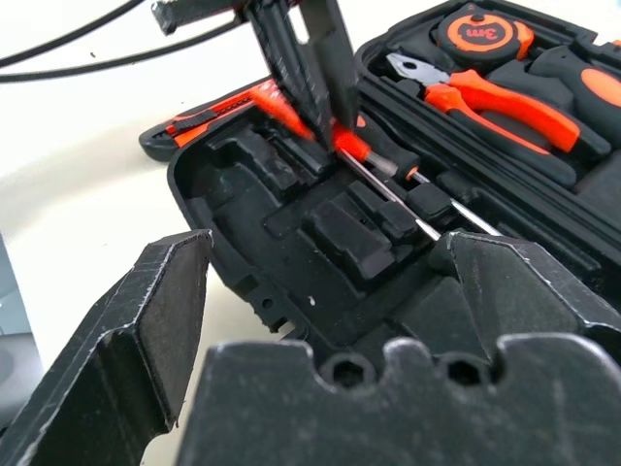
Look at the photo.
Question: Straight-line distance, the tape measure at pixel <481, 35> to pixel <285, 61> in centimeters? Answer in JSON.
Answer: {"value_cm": 17.8}

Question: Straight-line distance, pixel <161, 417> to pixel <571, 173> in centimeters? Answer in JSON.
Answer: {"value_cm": 21.4}

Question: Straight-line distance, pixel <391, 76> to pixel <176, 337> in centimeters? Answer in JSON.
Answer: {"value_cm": 25.2}

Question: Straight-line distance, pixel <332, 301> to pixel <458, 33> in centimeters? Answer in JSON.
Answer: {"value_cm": 22.1}

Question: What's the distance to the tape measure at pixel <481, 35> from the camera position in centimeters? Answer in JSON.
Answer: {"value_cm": 27.2}

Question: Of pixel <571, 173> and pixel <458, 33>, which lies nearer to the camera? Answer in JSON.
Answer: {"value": "pixel <571, 173>"}

